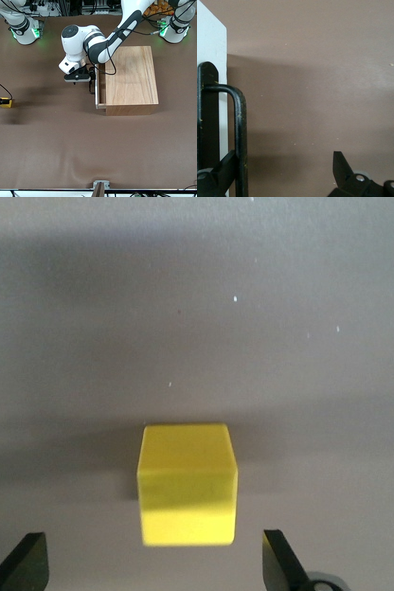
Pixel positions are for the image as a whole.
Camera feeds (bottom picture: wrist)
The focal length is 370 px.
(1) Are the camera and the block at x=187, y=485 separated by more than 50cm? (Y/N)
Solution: N
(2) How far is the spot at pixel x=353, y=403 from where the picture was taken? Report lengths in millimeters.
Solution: 221mm
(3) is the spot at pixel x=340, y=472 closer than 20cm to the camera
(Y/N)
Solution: N
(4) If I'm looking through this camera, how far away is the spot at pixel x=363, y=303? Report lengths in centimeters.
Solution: 20cm
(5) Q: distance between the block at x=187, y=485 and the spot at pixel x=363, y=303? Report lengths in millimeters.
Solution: 132mm
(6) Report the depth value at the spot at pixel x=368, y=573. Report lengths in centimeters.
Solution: 28cm
